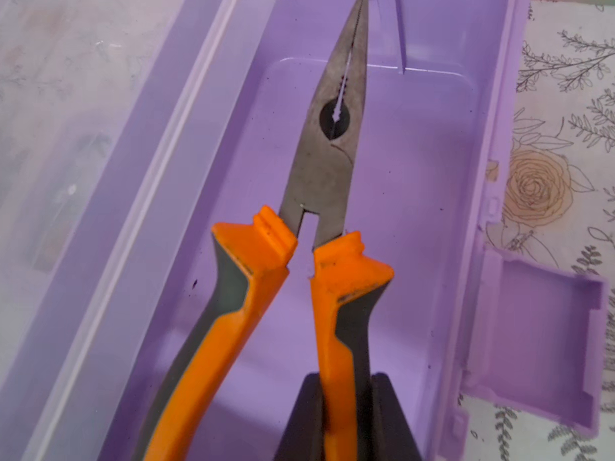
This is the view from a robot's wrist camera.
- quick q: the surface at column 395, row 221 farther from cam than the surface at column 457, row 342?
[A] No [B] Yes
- [B] Yes
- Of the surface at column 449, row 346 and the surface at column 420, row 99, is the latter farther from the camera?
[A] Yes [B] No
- [A] Yes
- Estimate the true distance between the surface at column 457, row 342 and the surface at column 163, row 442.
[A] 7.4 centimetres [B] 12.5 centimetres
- [A] 7.4 centimetres
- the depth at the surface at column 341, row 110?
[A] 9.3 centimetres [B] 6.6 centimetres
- [A] 9.3 centimetres
